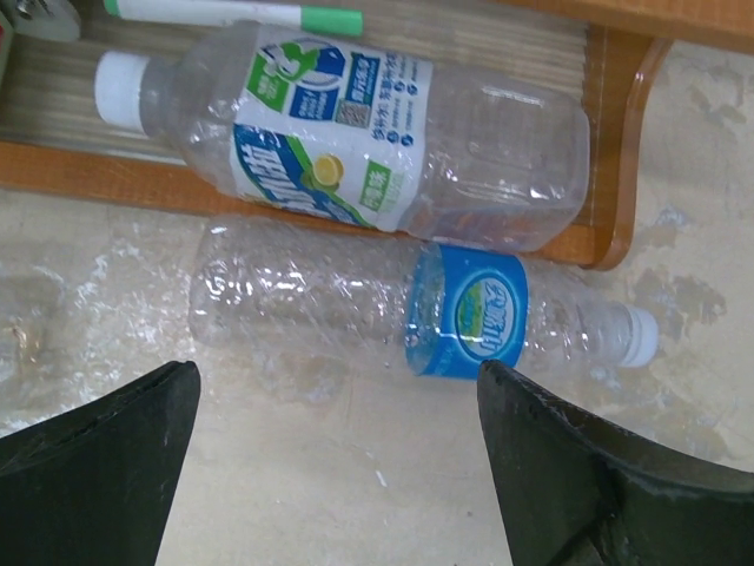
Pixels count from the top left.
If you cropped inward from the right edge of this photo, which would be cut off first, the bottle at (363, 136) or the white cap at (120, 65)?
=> the bottle
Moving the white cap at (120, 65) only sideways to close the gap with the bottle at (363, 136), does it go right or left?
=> right
